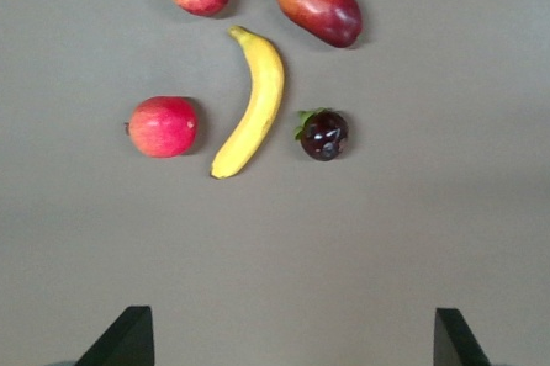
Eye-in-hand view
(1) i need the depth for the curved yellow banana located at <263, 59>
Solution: Maybe 57.0 cm.
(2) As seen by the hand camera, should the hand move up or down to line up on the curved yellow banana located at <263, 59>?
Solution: Go up to aim at the curved yellow banana located at <263, 59>.
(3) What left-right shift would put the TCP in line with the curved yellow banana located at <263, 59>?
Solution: About 6.2 cm to the left, I think.
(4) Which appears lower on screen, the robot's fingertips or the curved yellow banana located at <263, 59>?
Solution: The robot's fingertips are lower in the 2D image.
